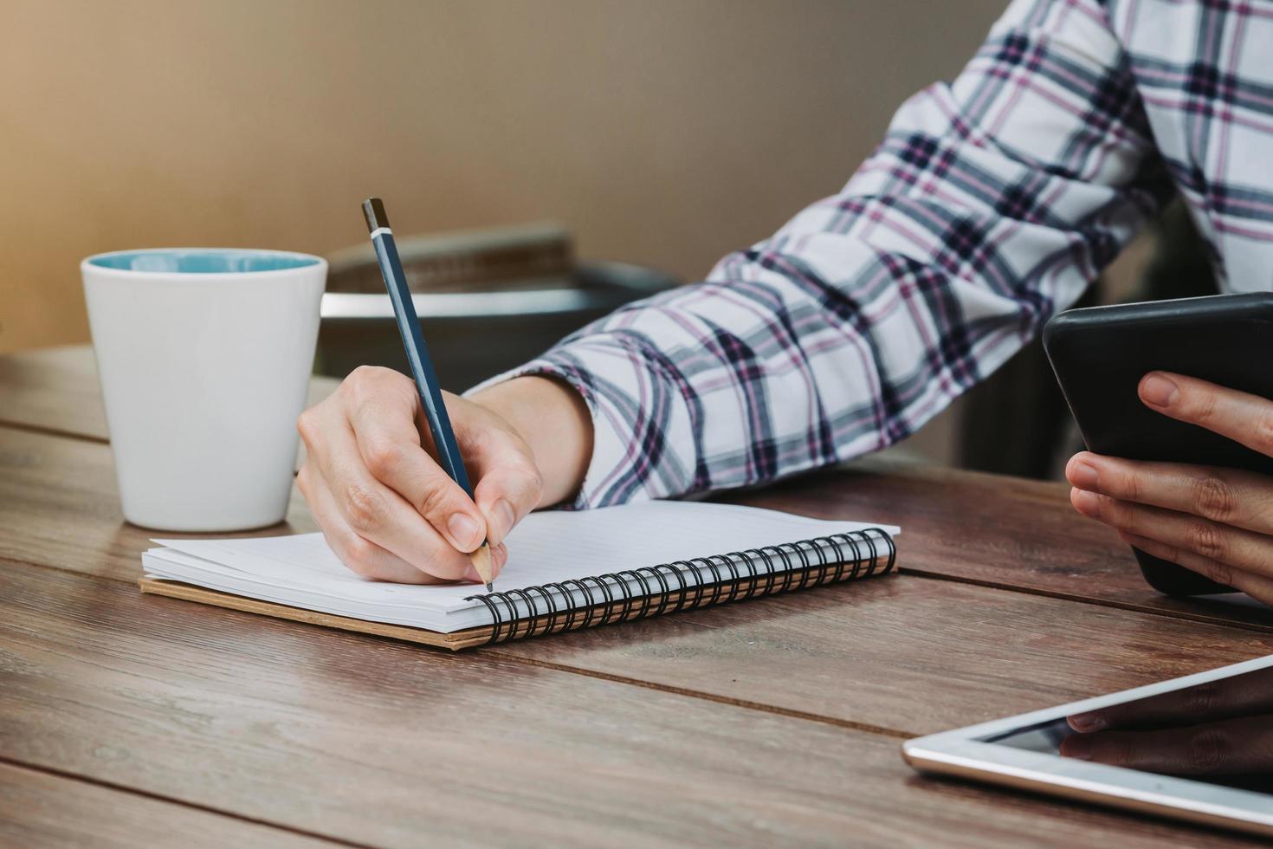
**Question:** Measure how far the pencil located at (420, 366) and the spiral notebook located at (538, 573) are from each other.
[1] 40 mm
[2] 81 mm
**Answer:** 2

**Question:** Width across the pencil, please. Use mm.
**Answer:** 7 mm

**Question:** Please work out how wide the white ceramic mug is.
[1] 117 mm
[2] 266 mm
[3] 78 mm
[4] 176 mm
**Answer:** 3

**Question:** What's the depth to the cardboard notebook cover?
[1] 639 mm
[2] 1378 mm
[3] 938 mm
**Answer:** 1

**Question:** In this picture, how far from the camera is the pencil?
[1] 477 mm
[2] 686 mm
**Answer:** 2

